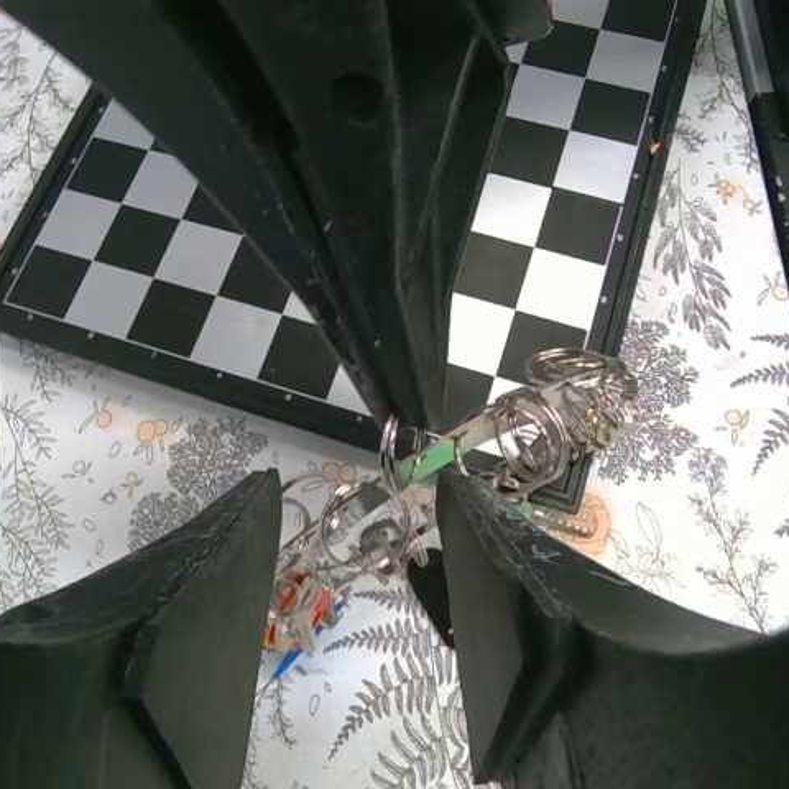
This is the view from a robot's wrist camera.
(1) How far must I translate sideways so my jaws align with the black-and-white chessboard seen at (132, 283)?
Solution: From here, 4.6 in left.
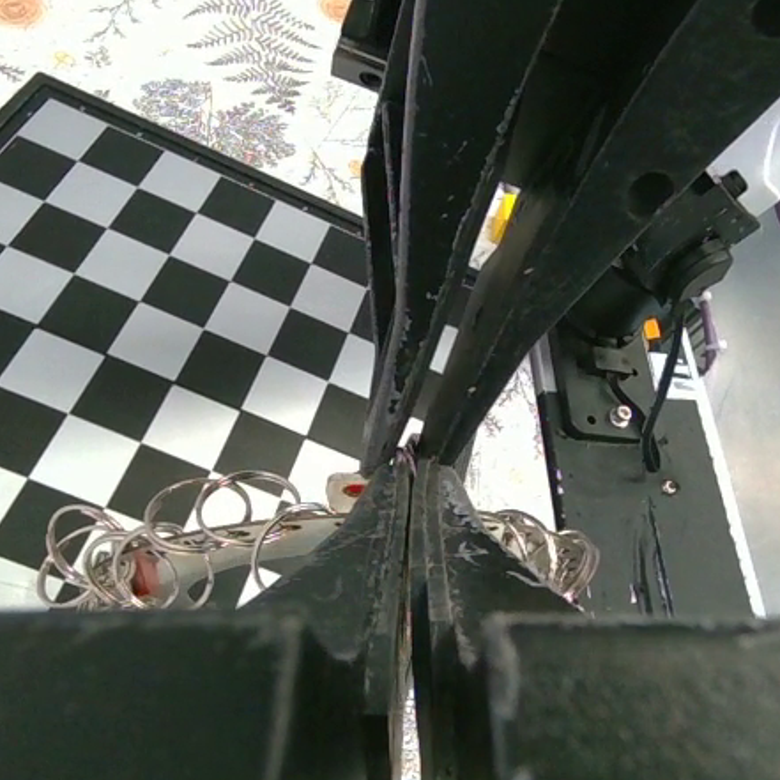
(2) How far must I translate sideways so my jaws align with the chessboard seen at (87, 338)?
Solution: From here, 6.7 in left.
